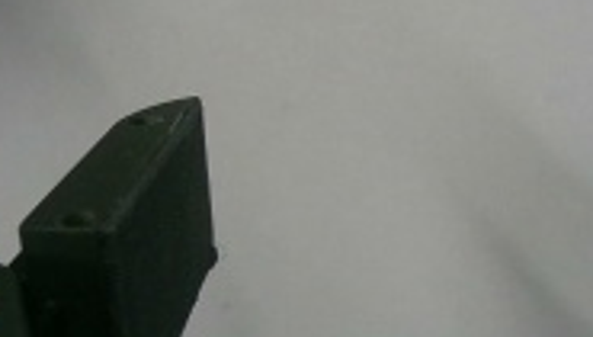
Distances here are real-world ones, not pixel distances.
Q: distance between the spot at (136, 52) and the spot at (472, 271)?

5.7 in

What's the distance between the spot at (123, 136) and the spot at (190, 245)?

0.7 in

The spot at (472, 271): more than 2.8 in from the lens or not? Answer yes or no.

Yes

How far does the spot at (322, 11) sit from the spot at (546, 296)?

4.6 in

What's the camera depth reading for the spot at (190, 245)?

3.9 in

Is the camera more than 20 in away from the spot at (136, 52)? Answer yes or no.

No

